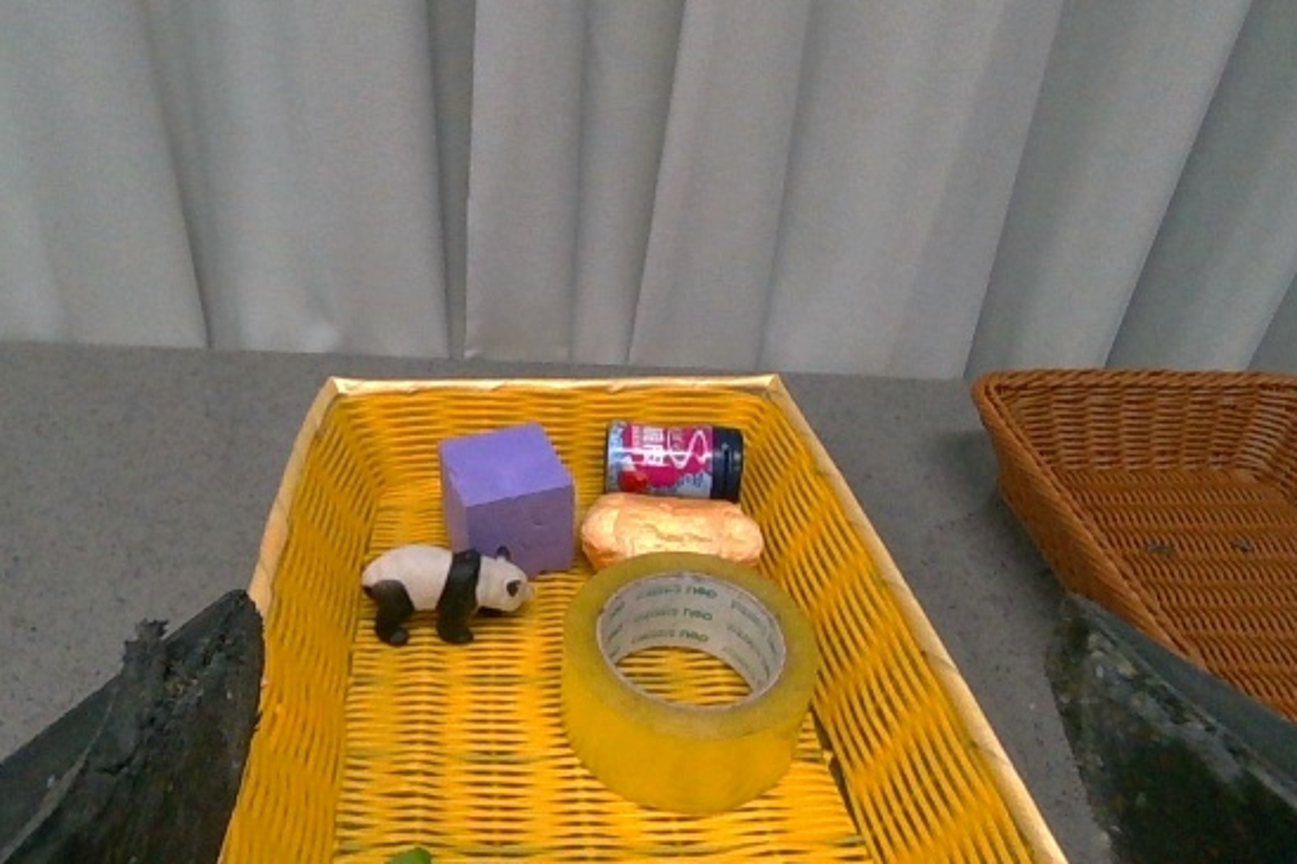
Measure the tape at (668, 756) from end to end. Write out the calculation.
Physical span ≈ 11.6 cm
Endpoints: (682, 810), (694, 555)
Span in the image = √((694 − 682)² + (810 − 555)²) = 255 px
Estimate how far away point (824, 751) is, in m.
0.421
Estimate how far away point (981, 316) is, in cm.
73.1
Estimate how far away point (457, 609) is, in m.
0.451
